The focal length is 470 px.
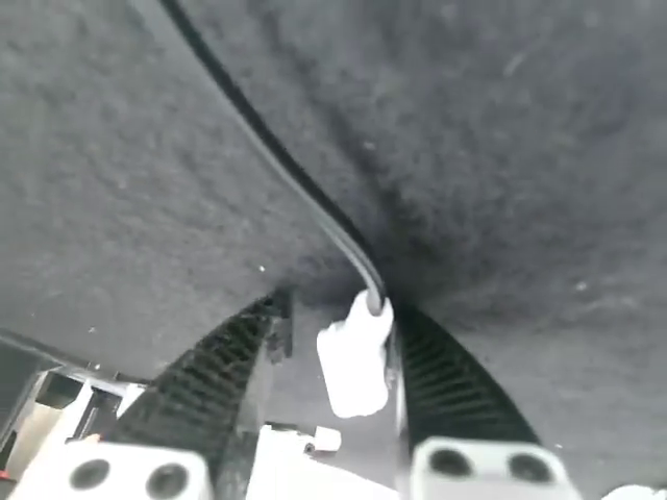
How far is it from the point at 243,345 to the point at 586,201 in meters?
0.075

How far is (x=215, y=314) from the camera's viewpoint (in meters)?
0.144

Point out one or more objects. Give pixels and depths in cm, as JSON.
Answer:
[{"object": "small white plug", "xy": [354, 359], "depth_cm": 11.7}]

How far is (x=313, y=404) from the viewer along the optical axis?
205 millimetres

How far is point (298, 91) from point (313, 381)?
0.134 meters

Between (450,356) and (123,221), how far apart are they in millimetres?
79

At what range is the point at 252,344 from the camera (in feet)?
0.356

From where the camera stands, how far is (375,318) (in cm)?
10.7

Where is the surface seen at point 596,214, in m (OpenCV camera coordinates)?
(0.040, -0.004, 0.070)

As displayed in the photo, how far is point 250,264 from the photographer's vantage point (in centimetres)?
11.2

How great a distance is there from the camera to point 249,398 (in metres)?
0.098

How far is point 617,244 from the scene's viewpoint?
0.075 meters

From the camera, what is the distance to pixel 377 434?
22.4cm

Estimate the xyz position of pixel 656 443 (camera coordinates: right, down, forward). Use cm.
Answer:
(10.0, 6.1, 14.3)

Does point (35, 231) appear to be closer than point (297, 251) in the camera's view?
No

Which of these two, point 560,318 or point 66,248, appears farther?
point 66,248

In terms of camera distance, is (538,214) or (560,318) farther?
(560,318)
